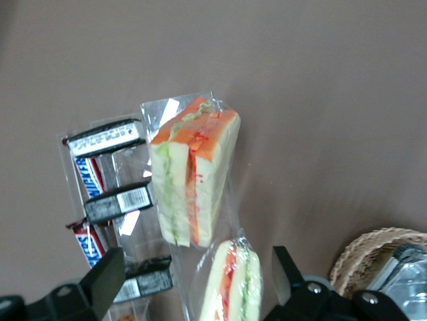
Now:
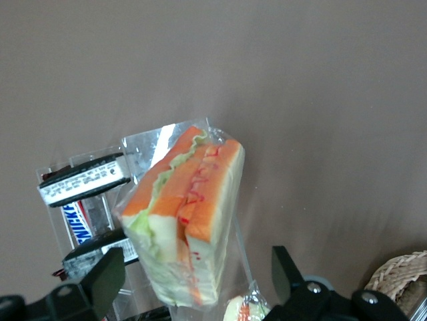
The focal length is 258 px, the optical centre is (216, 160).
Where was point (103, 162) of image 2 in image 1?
[122, 123]
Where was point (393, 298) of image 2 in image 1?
[359, 264]
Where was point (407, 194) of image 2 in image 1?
[381, 179]
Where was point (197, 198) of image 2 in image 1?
[203, 138]
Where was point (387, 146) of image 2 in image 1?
[366, 134]
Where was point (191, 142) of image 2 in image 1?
[198, 107]
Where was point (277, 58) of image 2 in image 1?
[275, 50]
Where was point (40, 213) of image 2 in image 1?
[55, 175]
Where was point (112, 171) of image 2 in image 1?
[130, 131]
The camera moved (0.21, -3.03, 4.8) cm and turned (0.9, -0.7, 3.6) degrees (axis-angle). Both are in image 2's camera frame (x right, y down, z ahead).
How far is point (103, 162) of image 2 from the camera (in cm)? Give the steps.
In image 1: (122, 123)
Lens distortion: small
With the camera's turn undone = (122, 123) rotated by (-0.9, 0.7, -3.6) degrees = (124, 133)
Parallax in y = 133 − 162 = -29 px
Pixels from centre = 133 − 160 = -27 px
Depth = (focal length × move down − pixels from centre × move ahead) ÷ parallax = (258 × (-3.03) − (-27) × 4.8) ÷ (-29) = (-781.74 − (-129.6)) ÷ (-29) = -652.14 ÷ (-29) = 22.5 cm
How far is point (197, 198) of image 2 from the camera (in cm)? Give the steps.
In image 1: (203, 138)
Lens distortion: small
With the camera's turn undone = (203, 138) rotated by (-0.9, 0.7, -3.6) degrees = (205, 143)
Parallax in y = 143 − 198 = -55 px
Pixels from centre = 143 − 160 = -17 px
Depth = (focal length × move down − pixels from centre × move ahead) ÷ parallax = (258 × (-3.03) − (-17) × 4.8) ÷ (-55) = (-781.74 − (-81.6)) ÷ (-55) = -700.14 ÷ (-55) = 12.7 cm
